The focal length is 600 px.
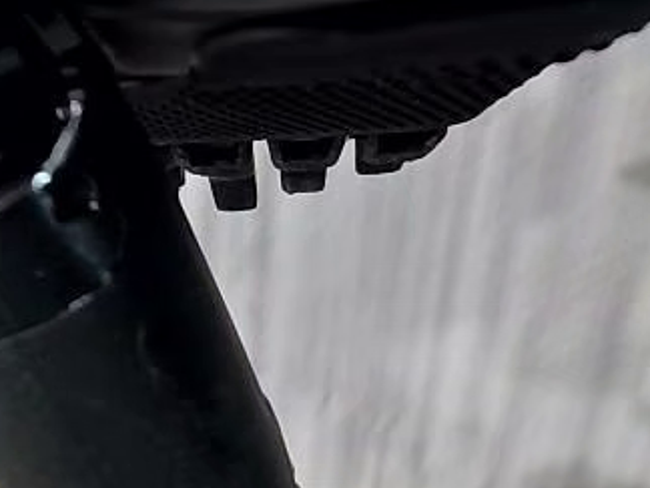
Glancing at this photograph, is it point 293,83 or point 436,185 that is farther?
point 436,185

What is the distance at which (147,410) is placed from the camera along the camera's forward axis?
0.08 meters

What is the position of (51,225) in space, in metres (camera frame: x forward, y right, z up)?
(0.063, -0.029, 0.002)

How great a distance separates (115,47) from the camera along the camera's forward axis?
6.2 cm

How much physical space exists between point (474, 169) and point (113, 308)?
658 millimetres

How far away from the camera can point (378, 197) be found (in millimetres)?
762

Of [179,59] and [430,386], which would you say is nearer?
[179,59]

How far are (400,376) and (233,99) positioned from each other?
720 mm

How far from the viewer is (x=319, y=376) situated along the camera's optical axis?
0.83 metres

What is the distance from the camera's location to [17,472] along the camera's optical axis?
0.07 m

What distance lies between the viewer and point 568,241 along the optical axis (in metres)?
0.65

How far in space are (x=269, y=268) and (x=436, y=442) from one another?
0.32m

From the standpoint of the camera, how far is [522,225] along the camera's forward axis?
675mm

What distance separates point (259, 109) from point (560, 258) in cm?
62.6

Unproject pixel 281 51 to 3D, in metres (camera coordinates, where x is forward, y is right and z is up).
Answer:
(0.065, -0.005, 0.019)

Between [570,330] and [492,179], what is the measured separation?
6.89 inches

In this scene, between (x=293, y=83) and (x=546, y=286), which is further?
(x=546, y=286)

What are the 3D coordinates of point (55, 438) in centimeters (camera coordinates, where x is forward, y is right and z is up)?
(7.2, -3.5, -2.5)

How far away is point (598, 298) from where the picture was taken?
0.64m

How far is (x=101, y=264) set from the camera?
0.223 ft
